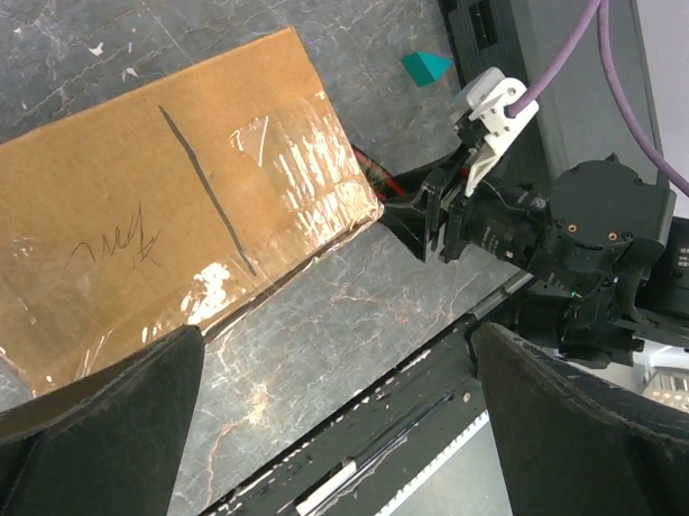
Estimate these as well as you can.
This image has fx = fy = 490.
To be level with the teal block, the gripper must still advance 37.9 centimeters.
In the pointing direction, the distance still to close between the jaws and the box @ [123, 227] is 6.6 centimeters.
With respect to the gripper tips, the lateral displacement of the teal block is 8.6 centimeters to the right.
